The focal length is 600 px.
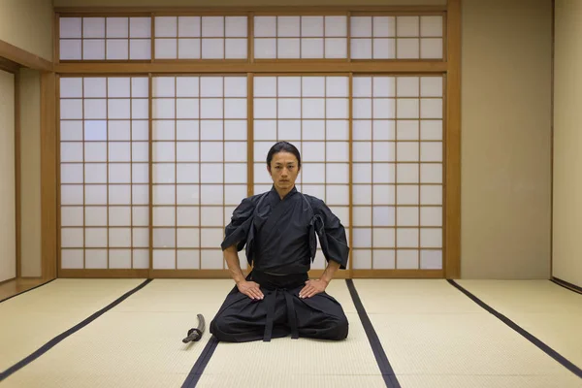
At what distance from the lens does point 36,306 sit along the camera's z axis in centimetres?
418

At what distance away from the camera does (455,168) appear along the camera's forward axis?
5320 millimetres

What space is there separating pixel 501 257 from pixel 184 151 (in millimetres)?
2996

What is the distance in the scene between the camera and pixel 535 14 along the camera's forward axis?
17.4 feet

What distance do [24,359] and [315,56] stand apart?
3562 millimetres

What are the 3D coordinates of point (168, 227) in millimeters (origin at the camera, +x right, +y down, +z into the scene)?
(-1116, 304, 5457)

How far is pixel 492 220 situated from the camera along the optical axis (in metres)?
5.34

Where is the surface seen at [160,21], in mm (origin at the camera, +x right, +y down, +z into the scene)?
(-1173, -1549, 5395)

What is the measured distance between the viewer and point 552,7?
5.27 m

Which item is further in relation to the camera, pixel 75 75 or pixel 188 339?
pixel 75 75

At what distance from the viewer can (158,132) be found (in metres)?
5.45

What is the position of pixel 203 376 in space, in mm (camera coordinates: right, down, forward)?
(-390, 812, 2662)

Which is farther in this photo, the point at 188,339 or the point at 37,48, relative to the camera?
the point at 37,48

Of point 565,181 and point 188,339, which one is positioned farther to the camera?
point 565,181

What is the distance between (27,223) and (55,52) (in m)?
1.55

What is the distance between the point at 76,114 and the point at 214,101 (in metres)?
1.27

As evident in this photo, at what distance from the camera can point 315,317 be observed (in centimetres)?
325

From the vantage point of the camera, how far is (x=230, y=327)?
3203mm

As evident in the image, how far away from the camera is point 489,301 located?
4.38 m

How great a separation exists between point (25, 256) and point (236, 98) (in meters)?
2.36

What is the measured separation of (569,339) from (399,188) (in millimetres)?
2383
